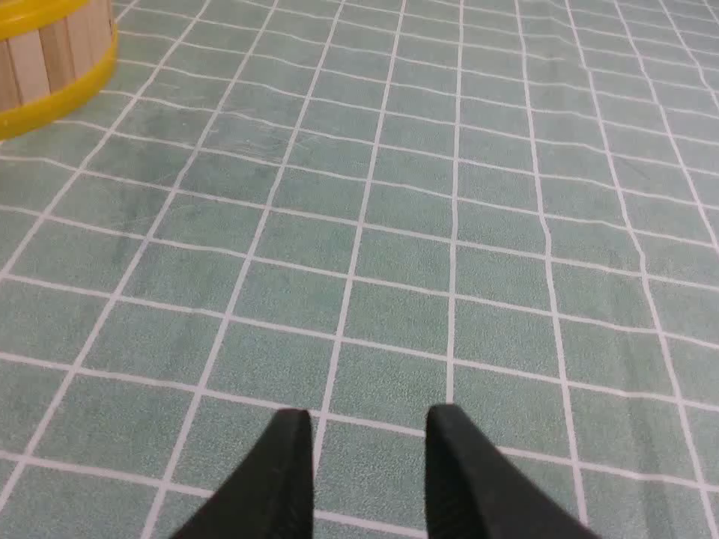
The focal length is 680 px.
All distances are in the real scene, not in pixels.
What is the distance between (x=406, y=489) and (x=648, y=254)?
200mm

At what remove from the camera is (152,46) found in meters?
0.46

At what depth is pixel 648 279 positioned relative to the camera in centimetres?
34.6

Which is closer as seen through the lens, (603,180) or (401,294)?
(401,294)

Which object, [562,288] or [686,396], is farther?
[562,288]

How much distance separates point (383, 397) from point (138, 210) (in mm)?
156

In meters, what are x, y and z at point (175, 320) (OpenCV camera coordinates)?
(-0.077, 0.021, 0.281)

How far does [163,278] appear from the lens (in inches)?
11.78

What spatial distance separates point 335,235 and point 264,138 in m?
0.09

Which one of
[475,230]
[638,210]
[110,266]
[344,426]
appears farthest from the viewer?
[638,210]

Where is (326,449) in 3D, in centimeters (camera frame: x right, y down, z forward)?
(-1.2, 6.6, 24.6)

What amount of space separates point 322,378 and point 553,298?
12.4 centimetres

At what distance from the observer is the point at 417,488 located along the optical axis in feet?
0.79

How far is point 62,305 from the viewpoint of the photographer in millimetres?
279

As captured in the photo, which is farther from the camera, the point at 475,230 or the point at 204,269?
the point at 475,230

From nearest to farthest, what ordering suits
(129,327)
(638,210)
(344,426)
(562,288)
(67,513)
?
(67,513) < (344,426) < (129,327) < (562,288) < (638,210)

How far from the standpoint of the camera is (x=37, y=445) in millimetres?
231

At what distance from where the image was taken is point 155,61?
44.3cm

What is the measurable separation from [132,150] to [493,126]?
22.4 centimetres

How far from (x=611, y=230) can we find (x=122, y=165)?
0.26 metres

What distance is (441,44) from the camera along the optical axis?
524mm

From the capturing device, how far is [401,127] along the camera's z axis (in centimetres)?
42.5

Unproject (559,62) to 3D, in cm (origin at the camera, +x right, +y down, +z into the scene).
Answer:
(15.2, -15.8, 52.7)
